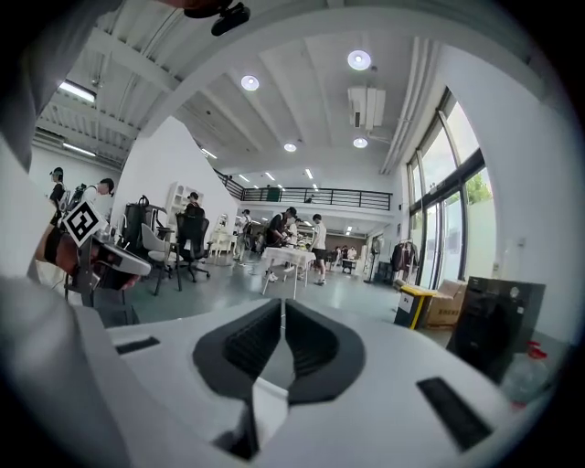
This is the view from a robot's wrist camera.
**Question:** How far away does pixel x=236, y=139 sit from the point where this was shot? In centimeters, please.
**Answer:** 644 cm

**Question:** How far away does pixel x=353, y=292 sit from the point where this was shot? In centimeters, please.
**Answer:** 272 cm

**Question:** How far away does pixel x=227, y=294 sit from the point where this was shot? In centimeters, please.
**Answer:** 175 cm

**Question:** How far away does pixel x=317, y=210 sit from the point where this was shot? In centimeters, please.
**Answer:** 566 cm

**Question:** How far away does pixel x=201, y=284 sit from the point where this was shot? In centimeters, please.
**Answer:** 185 cm

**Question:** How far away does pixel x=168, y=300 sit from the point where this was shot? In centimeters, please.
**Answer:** 118 cm

